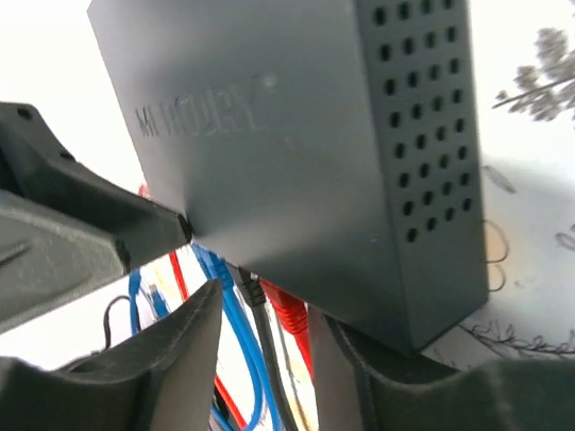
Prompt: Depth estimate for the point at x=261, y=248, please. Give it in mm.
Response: Approx. 117 mm.

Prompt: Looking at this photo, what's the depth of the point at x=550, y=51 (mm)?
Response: Approx. 65 mm.

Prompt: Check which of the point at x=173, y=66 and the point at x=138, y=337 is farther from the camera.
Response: The point at x=173, y=66.

